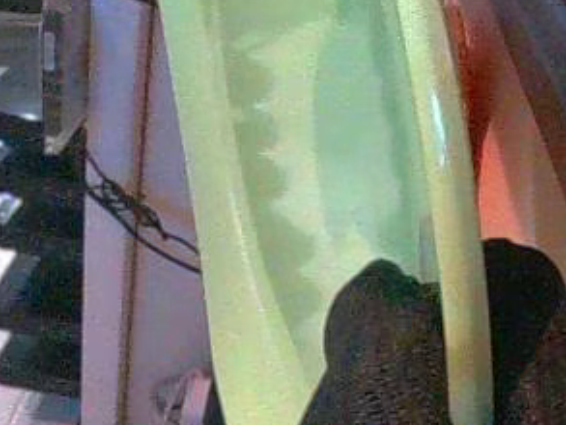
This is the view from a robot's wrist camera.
Prompt: What's the range from the camera to pixel <501, 49>?
Response: 35.9 cm

Prompt: Pixel <132, 103> and the plate at pixel <313, 103>: distance?
Response: 42.4 cm

Prompt: Looking at this photo, what's the depth of pixel <507, 371>?
Response: 6.8 cm

Prompt: Need depth of the plate at pixel <313, 103> from the camera.
Response: 19.4 cm

Prompt: Tell me the depth offset from pixel <284, 290> to pixel <118, 24>.
Response: 35.4 cm

Prompt: Pixel <132, 103> closer than 86 cm to the lens?
Response: yep

Prompt: does pixel <99, 45> sit further than 30 cm away from the lens
Response: yep

Prompt: Depth to pixel <116, 35>, please.
Response: 57.0 cm

